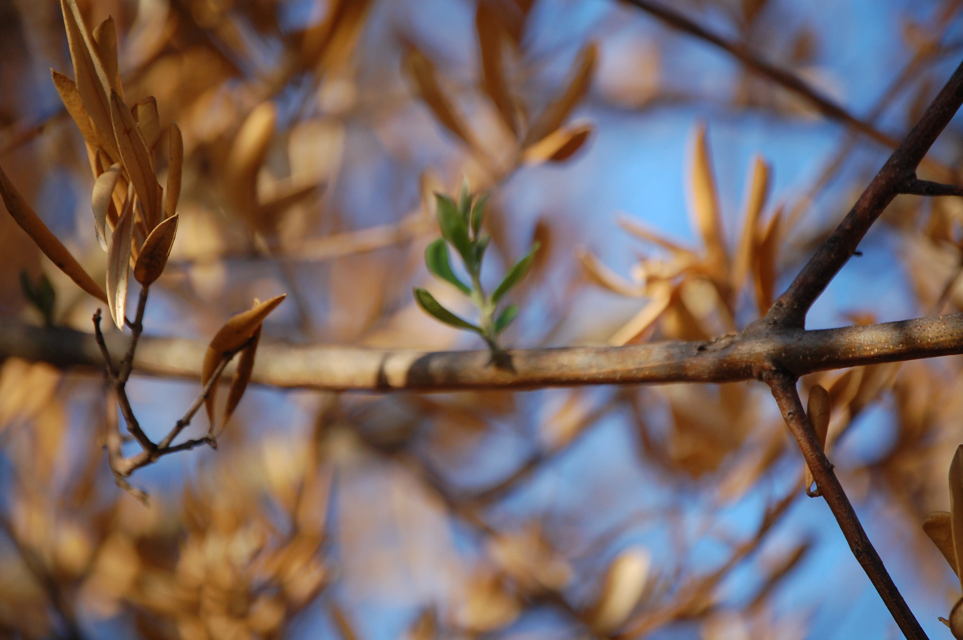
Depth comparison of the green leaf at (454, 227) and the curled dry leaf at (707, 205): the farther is the curled dry leaf.
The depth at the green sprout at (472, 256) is 20 cm.
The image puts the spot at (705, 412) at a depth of 31 cm.
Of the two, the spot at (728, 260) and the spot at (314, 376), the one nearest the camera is the spot at (314, 376).
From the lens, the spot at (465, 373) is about 20 cm away.
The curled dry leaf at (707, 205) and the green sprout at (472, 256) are 9 cm apart.
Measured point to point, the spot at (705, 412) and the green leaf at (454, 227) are 16 cm apart.
